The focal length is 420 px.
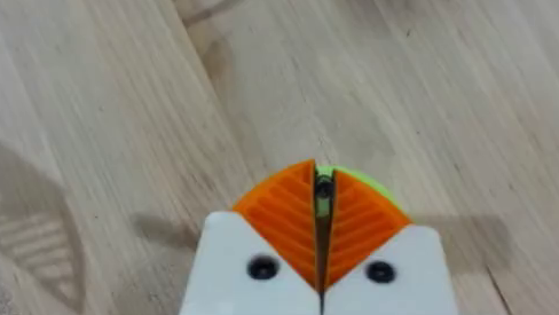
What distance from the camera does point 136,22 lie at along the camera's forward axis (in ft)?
0.81

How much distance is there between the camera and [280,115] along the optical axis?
233 mm

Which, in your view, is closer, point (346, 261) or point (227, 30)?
point (346, 261)

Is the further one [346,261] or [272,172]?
[272,172]

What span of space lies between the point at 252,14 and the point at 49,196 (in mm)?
147

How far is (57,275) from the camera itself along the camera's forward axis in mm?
218

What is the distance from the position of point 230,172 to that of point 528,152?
166 mm

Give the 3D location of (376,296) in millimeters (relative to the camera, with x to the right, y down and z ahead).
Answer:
(31, 44, 130)

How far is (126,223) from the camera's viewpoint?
0.22 meters

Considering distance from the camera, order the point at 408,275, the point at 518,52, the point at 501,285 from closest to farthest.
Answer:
the point at 408,275
the point at 501,285
the point at 518,52

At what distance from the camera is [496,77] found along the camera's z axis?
236mm

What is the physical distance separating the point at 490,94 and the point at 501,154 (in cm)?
3.5

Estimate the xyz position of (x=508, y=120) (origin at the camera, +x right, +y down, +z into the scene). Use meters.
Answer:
(0.130, -0.021, 0.230)

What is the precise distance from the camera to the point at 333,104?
234mm

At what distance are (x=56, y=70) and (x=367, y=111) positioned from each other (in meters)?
0.17

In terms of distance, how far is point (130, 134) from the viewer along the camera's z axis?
9.15 inches

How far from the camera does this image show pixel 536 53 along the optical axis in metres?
0.24

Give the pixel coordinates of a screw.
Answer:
(323, 189)
